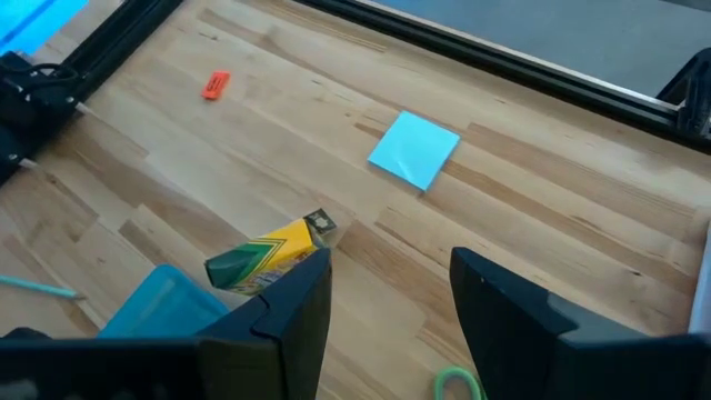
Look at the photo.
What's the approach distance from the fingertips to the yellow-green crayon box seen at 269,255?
Around 18.6 centimetres.

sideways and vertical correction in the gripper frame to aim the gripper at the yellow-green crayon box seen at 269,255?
Left: 9.3 centimetres and down: 10.1 centimetres.

